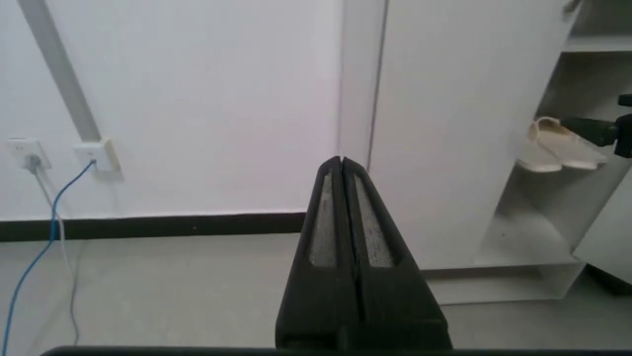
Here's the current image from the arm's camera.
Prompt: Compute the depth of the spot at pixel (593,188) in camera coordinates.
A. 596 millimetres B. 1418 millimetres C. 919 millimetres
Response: A

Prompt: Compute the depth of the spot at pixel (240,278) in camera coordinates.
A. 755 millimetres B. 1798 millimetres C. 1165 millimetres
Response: A

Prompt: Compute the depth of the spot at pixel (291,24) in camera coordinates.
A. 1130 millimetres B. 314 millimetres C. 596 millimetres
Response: C

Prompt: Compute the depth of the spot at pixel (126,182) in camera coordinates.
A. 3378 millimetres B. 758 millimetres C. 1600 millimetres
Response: B

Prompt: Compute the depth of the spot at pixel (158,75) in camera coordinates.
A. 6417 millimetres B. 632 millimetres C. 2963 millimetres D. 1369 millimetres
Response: B

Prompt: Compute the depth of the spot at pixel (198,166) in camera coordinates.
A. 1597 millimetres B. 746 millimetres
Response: B

